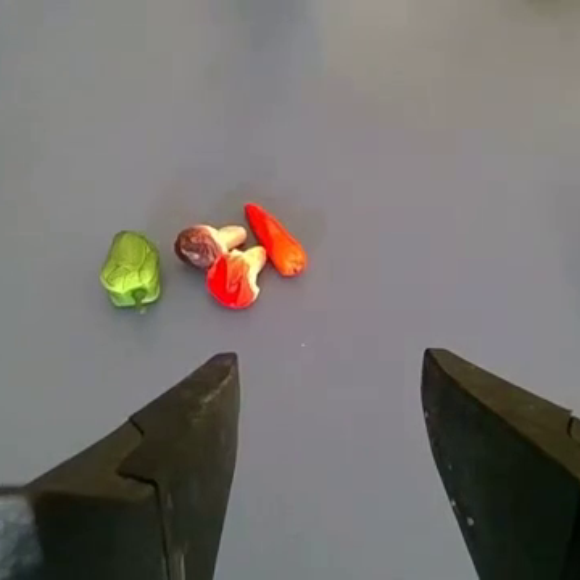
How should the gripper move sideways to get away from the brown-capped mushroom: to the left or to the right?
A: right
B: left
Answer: A: right
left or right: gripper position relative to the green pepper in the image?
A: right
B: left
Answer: A: right
